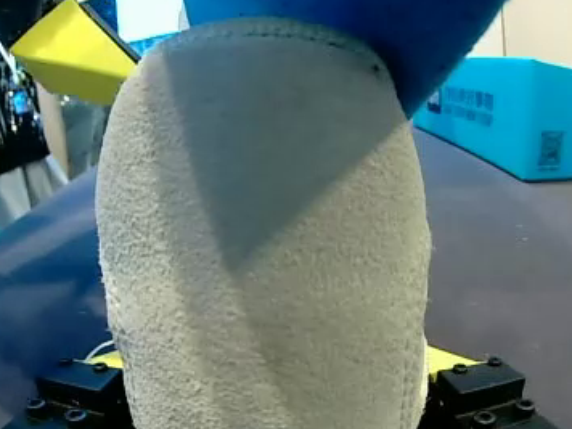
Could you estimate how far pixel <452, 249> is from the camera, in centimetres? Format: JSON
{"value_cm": 21.5}
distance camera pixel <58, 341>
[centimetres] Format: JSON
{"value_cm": 15.4}
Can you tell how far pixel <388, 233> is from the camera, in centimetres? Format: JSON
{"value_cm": 5.6}
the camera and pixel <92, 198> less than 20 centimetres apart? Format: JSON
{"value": false}
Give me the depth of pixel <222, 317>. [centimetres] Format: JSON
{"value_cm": 5.2}
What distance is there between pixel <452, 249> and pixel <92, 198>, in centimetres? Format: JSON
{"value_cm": 41.3}
